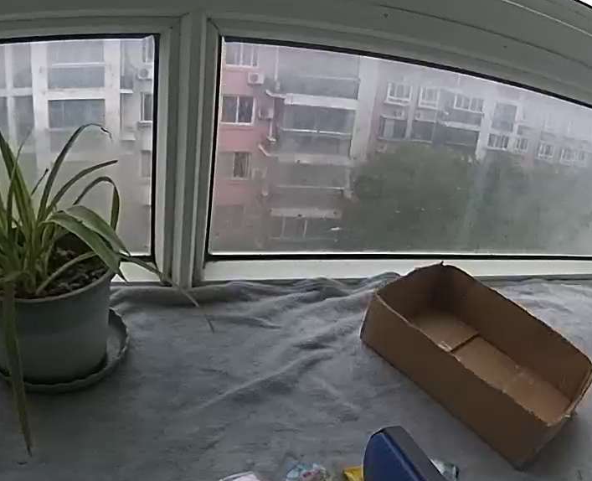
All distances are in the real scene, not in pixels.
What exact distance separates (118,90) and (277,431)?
0.396 metres

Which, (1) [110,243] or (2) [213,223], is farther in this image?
(2) [213,223]

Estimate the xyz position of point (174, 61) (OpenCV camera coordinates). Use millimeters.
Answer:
(-117, -187, 503)

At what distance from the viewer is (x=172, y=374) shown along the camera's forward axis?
1.606ft

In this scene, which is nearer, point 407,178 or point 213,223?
point 213,223

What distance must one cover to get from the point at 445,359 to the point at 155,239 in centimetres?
37.1

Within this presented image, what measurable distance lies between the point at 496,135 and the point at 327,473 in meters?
0.546

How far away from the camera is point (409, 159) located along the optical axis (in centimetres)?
69.7

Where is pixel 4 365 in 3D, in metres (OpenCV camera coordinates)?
(-0.266, 0.116, 0.412)

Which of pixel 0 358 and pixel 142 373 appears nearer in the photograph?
pixel 0 358

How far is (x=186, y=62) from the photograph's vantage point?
0.493 m

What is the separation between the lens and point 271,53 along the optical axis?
0.572 meters

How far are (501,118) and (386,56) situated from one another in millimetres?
227

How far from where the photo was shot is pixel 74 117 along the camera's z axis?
1.749 ft

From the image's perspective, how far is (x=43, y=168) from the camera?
0.546 meters

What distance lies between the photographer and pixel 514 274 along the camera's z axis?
31.76 inches

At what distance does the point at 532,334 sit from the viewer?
1.941 feet

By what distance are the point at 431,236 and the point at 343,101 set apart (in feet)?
0.850

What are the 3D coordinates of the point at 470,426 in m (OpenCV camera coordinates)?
(0.190, 0.182, 0.489)

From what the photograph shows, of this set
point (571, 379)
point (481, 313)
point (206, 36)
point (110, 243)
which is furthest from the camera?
point (481, 313)

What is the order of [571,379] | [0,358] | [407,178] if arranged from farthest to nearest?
1. [407,178]
2. [571,379]
3. [0,358]

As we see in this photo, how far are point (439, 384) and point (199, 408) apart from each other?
24.9cm

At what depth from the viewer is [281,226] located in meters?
0.684
